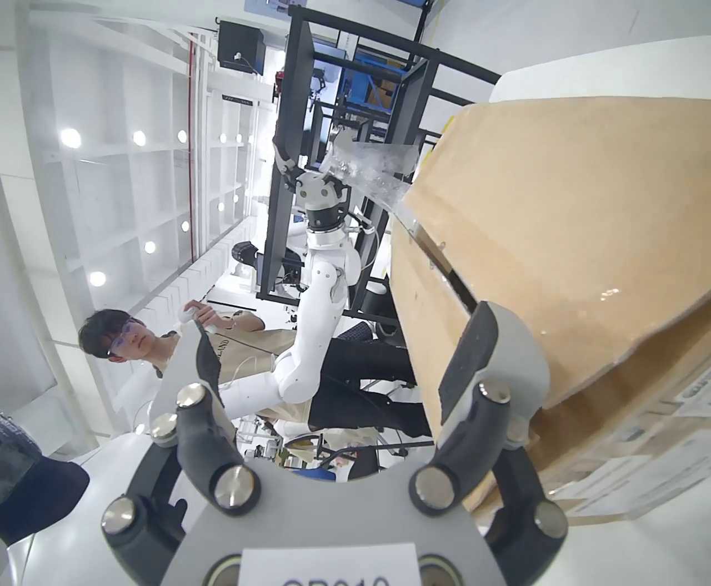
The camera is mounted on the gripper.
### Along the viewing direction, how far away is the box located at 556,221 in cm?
13.6cm

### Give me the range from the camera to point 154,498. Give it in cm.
6.6cm

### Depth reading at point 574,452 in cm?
11.4cm

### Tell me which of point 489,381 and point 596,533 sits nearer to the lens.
point 489,381

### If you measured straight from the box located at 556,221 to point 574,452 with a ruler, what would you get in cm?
11.0cm

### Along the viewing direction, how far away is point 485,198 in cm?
20.1cm

